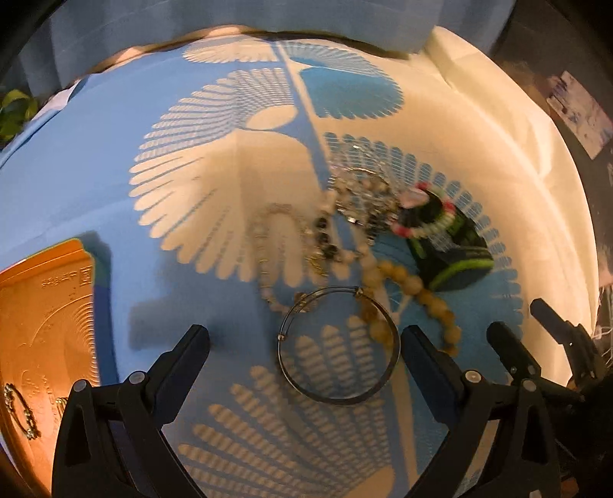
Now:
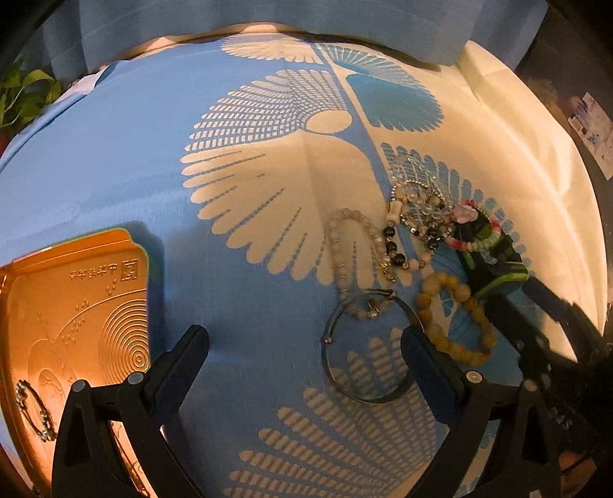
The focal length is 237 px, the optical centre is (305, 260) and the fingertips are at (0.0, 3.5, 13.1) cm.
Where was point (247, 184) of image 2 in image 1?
[183, 188]
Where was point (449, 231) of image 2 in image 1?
[394, 217]
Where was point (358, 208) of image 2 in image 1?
[290, 201]
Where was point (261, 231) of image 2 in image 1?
[192, 232]
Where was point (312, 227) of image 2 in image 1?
[238, 224]
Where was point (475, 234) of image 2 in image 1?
[425, 219]
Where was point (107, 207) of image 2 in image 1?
[71, 220]
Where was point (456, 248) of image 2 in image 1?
[403, 235]
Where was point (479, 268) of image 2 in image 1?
[429, 256]
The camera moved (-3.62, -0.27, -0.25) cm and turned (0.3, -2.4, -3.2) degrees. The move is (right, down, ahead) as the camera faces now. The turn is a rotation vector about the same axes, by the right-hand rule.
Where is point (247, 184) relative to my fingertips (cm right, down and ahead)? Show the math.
Same point in image 1: (183, 188)
Lens distortion: too large to triangulate
Depth by eye ≈ 14.7 cm
Right of the camera ≈ -3.8 cm
Down from the camera ≈ -5.0 cm
From the fingertips = (right, down, depth) − fingertips = (-3.8, -5.0, 14.7) − (0.0, 3.5, 13.1) = (-3.8, -8.5, 1.6) cm
Would the fingertips close on that exact spot? no
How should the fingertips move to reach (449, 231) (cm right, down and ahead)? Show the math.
Same point in image 1: (394, 217)
Lens distortion: too large to triangulate
Depth by eye ≈ 14.2 cm
Right of the camera ≈ 10.1 cm
Down from the camera ≈ -2.0 cm
From the fingertips = (right, down, depth) − fingertips = (10.1, -2.0, 14.2) − (0.0, 3.5, 13.1) = (10.1, -5.5, 1.1) cm
Would the fingertips close on that exact spot? no
